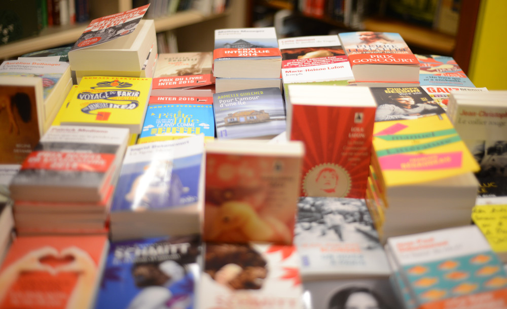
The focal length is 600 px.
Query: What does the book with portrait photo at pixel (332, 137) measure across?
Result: 10.7 centimeters
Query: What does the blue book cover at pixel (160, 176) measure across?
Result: 8.8 centimeters
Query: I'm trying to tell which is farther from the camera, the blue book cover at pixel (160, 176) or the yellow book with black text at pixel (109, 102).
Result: the yellow book with black text
